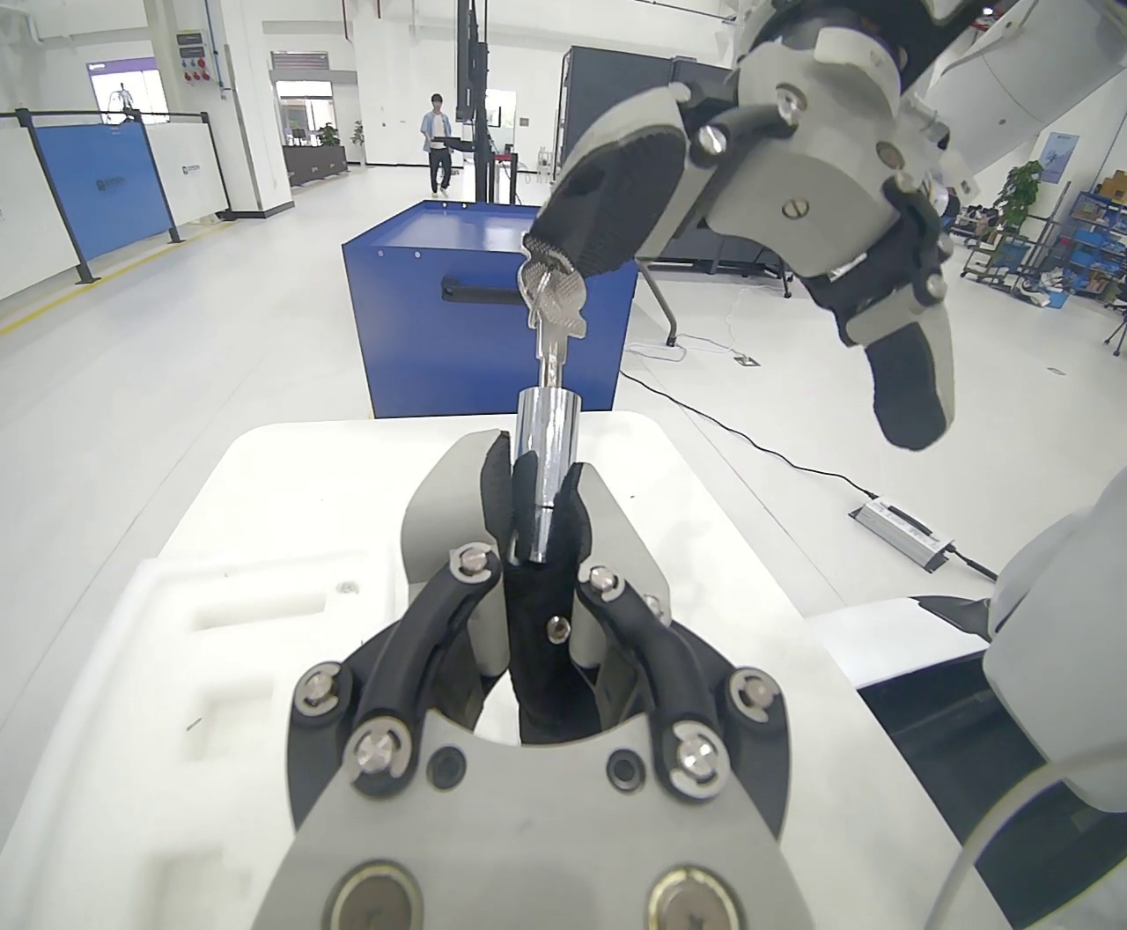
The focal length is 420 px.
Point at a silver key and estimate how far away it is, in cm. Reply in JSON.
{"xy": [555, 309], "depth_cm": 13.2}
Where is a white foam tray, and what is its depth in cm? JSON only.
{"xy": [177, 616], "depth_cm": 30.9}
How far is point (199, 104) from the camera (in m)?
4.210
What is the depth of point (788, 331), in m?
3.033
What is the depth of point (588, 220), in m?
0.121
